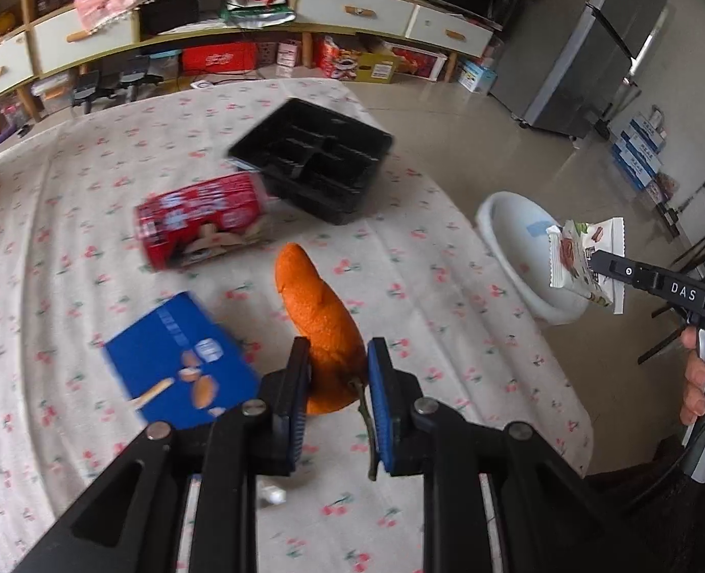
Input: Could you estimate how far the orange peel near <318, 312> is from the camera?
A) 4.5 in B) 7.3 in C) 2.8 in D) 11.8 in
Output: A)
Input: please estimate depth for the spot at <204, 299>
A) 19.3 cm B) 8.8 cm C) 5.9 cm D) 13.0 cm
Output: A)
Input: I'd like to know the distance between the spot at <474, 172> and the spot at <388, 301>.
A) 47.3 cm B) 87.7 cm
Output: B)
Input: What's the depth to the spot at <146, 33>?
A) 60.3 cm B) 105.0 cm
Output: A)
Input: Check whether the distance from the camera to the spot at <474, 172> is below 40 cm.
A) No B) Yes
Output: A)
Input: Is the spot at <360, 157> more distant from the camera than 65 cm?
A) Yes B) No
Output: B)
